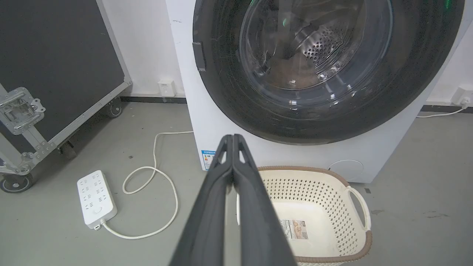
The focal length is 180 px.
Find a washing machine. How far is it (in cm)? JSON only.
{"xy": [271, 92], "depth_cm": 49.5}
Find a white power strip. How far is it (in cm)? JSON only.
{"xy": [99, 208], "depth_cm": 60.9}
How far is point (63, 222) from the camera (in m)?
0.600
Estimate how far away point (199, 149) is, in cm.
63.2
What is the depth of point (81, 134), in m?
1.006
